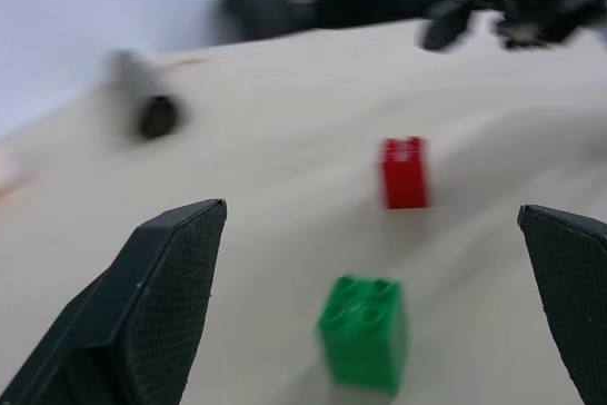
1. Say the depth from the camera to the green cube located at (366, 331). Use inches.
7.2 inches
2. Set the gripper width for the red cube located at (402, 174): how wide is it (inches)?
1.2 inches
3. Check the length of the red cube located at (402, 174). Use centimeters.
5.2 centimeters
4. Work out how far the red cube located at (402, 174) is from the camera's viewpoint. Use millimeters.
306 millimeters
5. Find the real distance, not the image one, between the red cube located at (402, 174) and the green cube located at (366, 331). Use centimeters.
14.5 centimeters
